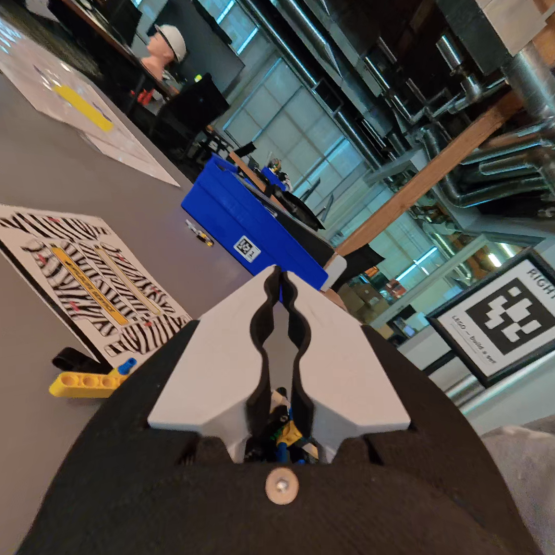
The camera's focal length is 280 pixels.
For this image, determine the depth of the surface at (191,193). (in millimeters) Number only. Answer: 480
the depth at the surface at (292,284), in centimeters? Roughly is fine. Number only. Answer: 12
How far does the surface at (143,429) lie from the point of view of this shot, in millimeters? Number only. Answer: 62
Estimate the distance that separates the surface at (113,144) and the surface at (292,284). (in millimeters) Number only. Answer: 476
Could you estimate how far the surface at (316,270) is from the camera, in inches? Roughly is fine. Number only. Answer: 19
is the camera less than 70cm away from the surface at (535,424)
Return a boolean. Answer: true
